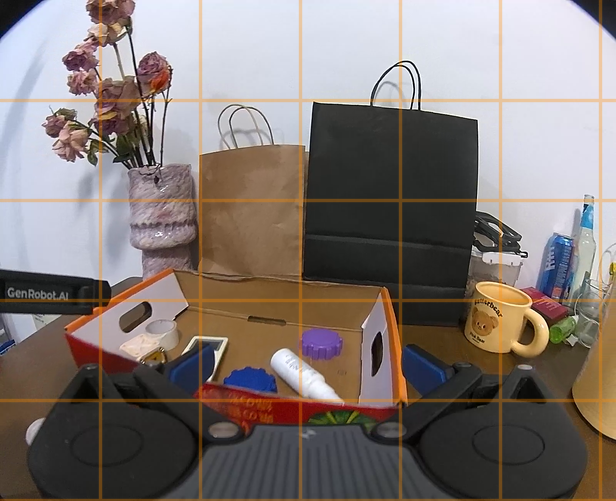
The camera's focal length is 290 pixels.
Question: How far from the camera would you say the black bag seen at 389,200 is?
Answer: 15.1 inches

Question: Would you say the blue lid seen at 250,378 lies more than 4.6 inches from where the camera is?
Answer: Yes

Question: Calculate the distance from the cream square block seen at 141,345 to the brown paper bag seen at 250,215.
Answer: 10.7 inches

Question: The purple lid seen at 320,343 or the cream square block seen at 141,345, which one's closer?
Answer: The cream square block

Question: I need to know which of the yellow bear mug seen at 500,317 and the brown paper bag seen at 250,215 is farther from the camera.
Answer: The brown paper bag

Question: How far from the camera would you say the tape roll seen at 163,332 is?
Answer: 13.2 inches

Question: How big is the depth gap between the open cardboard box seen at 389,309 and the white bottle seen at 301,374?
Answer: 1.6 inches

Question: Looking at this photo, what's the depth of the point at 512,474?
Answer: 1.3 inches

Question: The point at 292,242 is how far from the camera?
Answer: 18.1 inches

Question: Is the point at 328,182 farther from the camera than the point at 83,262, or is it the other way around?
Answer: The point at 83,262

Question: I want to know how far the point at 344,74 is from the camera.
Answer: 16.5 inches

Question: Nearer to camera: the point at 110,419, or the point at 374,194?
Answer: The point at 110,419

